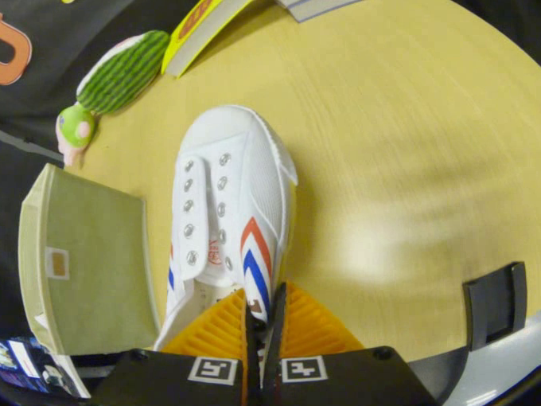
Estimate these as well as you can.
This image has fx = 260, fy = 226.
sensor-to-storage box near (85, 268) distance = 24 cm
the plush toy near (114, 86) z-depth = 43 cm
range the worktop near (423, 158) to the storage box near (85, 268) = 40 cm
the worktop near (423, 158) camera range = 21 cm
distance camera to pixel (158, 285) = 33 cm
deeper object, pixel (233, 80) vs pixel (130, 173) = pixel (130, 173)
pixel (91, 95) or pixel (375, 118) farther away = pixel (91, 95)
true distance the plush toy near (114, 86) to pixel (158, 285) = 48 cm
